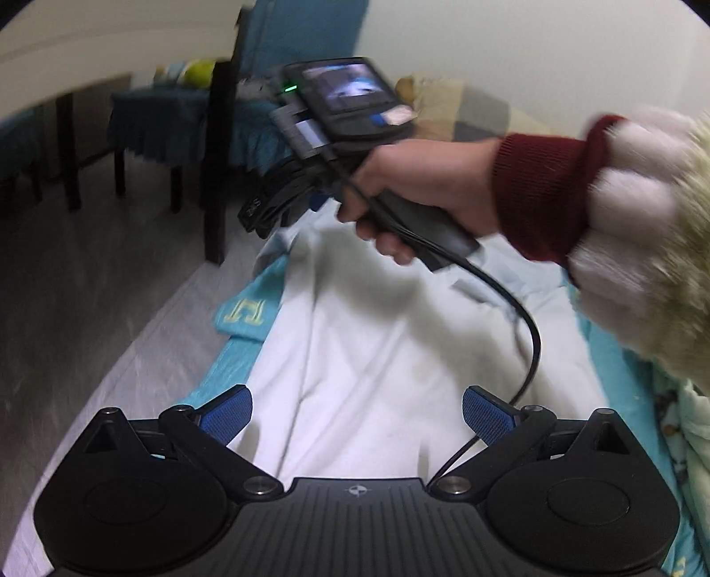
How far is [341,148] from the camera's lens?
205 millimetres

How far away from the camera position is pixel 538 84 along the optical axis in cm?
90.6

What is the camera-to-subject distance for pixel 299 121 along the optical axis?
0.201m

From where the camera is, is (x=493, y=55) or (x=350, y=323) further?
(x=493, y=55)

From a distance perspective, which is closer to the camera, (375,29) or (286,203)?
(286,203)

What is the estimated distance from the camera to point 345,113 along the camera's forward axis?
0.659 ft

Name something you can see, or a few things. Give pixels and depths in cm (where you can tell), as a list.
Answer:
- black cable (536, 345)
- teal bed sheet (248, 310): 32.5 cm
- white garment (377, 345): 28.3 cm
- grey floor (111, 275): 79.0 cm

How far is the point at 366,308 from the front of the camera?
31.4 centimetres

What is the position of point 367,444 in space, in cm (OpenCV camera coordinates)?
(0.6, 9.3, 21.8)

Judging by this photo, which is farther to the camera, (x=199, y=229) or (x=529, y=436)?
(x=199, y=229)

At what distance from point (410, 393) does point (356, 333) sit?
70mm

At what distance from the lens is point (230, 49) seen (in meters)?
0.491

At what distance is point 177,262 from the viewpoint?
0.896 metres

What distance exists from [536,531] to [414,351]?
0.828ft

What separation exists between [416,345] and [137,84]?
1347 millimetres

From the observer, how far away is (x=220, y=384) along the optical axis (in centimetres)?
25.8

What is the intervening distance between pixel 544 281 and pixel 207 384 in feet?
1.514

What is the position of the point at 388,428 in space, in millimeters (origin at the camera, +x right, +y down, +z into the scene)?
(22, 87, 232)
